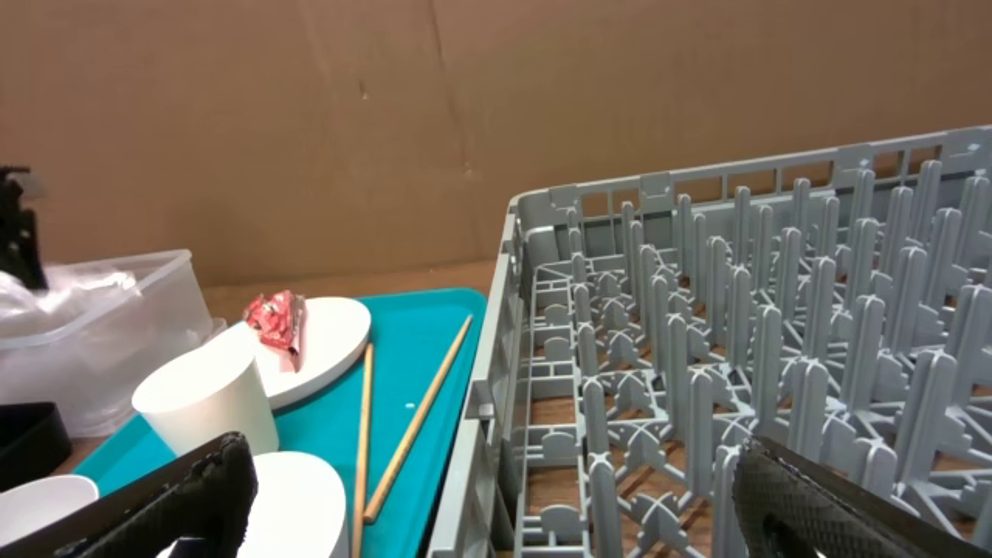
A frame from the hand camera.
From the middle of the image, which direction, right or left, should a sideways sweep go so that it reaches the border having never met the white bowl at (42,501)? Return JSON.
Answer: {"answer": "right"}
Of the two sideways gaps around the white bowl at (42,501), is the gap to the left border the smaller one? Return JSON.
Answer: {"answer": "yes"}
Which side of the small white cup at (202,400) would you tap to send it toward the middle of the picture, right or left? Return JSON.
Answer: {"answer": "left"}
